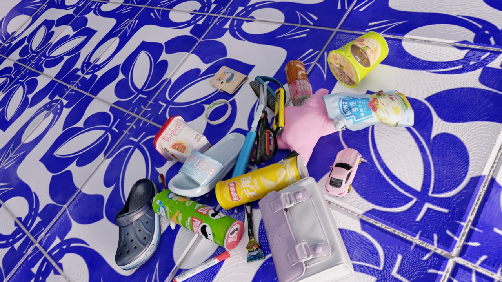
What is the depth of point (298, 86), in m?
0.951
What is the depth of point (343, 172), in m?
0.784
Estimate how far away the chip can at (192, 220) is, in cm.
86.1
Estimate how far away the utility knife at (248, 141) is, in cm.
92.4
